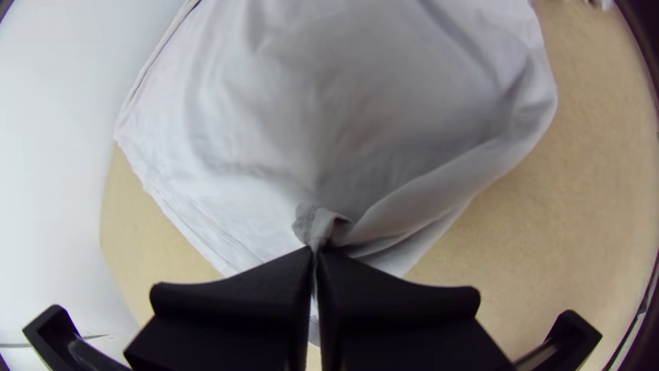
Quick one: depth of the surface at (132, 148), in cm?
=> 27.5 cm
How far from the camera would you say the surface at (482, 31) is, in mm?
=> 105 mm
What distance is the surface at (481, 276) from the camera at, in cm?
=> 10.3 cm
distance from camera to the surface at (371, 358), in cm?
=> 3.2 cm
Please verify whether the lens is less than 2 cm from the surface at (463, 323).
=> no
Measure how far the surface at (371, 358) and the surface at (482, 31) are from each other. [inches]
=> 7.5 in
